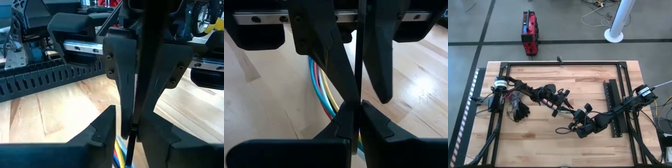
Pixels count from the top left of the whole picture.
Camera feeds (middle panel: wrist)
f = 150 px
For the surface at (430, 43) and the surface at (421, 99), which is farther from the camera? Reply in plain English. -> That would be the surface at (430, 43).
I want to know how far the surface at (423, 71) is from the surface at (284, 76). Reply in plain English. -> Around 8.9 in.
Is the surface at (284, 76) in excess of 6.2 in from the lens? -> Yes.
